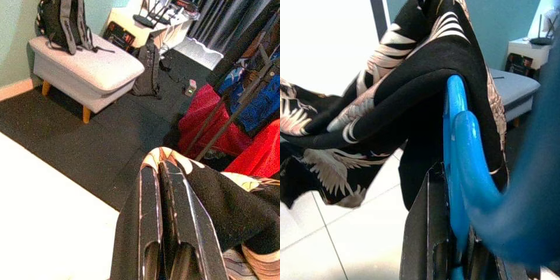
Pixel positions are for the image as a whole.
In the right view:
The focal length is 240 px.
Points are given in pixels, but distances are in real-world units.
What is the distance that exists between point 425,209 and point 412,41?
10.8cm

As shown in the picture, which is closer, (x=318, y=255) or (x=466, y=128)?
(x=466, y=128)

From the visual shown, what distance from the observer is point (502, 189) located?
99 mm

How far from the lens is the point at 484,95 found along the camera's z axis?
0.094 m

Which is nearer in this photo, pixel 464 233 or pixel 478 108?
pixel 464 233

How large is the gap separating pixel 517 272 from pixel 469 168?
32mm

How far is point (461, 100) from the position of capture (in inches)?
3.00

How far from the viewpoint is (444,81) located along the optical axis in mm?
89

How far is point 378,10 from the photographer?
1.068 m

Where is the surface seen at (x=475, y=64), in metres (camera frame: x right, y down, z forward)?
(0.024, -0.032, 0.097)

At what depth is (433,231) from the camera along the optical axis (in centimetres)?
6.4

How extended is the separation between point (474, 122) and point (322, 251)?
1.126 metres

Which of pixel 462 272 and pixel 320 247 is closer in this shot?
pixel 462 272

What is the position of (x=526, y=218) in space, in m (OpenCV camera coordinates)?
(0.023, 0.017, 0.050)

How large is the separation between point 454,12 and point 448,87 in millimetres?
64

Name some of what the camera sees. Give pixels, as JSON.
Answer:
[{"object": "blue plastic hanger", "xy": [461, 157]}]

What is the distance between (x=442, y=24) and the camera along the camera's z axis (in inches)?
4.55

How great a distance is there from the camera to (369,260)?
37.37 inches
